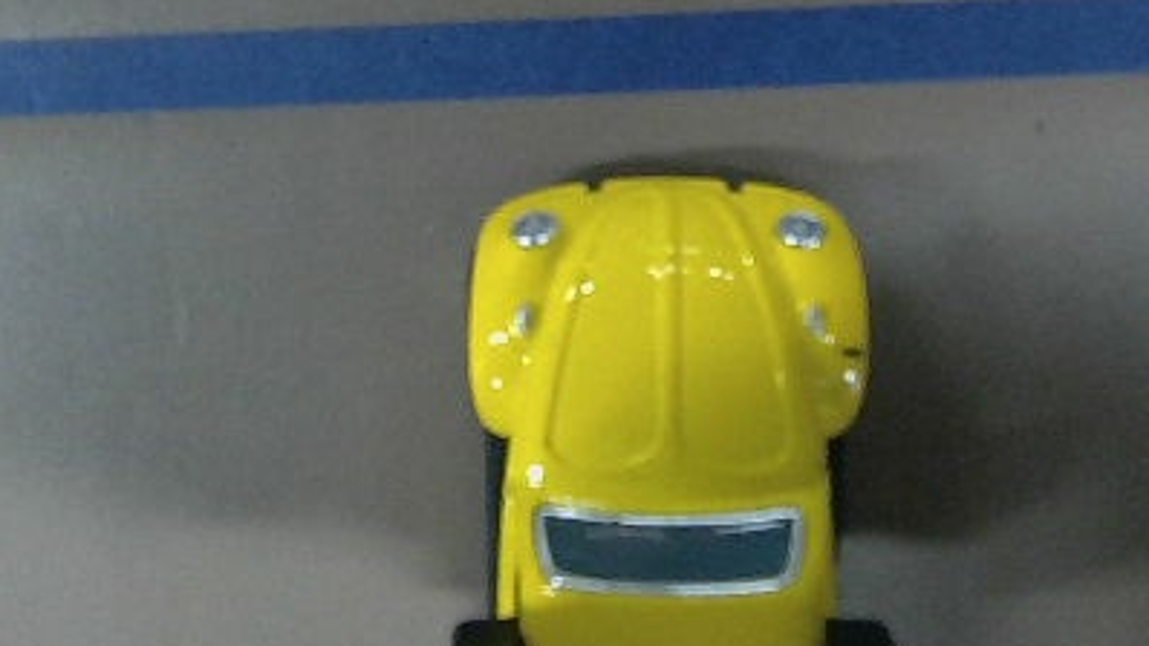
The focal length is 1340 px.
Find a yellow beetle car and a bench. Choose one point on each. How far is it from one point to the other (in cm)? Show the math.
Yellow beetle car: pixel (668, 376), depth ≈ 15.7 cm
Bench: pixel (85, 465), depth ≈ 19.0 cm
Difference across the image ≈ 8.3 cm
Depth difference = 19.0 - 15.7 = 3.3 cm
Straight-line distance = sqrt(difference across the image^2 + depth difference^2) = sqrt(8.3^2 + 3.3^2) = 8.9 cm
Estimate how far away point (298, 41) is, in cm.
17.8
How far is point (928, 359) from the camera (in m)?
0.18
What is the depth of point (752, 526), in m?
0.15
